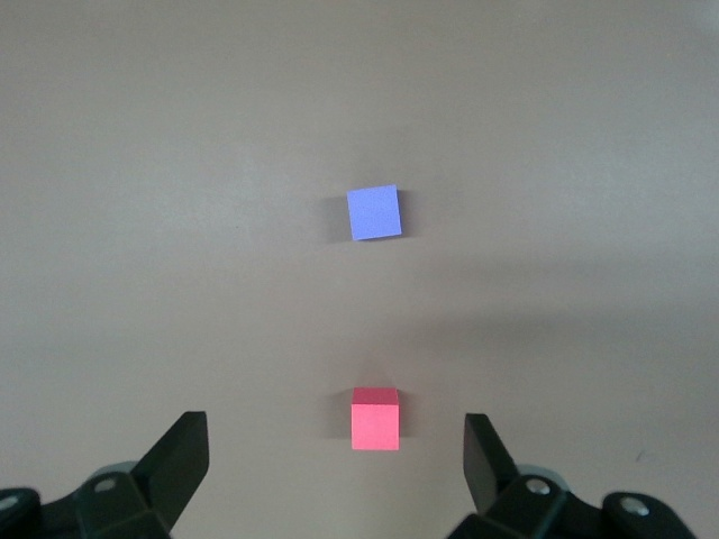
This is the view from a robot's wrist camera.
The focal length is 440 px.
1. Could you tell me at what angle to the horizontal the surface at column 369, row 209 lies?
roughly 1 degree
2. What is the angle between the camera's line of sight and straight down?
roughly 5 degrees
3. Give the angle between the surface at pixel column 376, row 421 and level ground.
roughly 1 degree
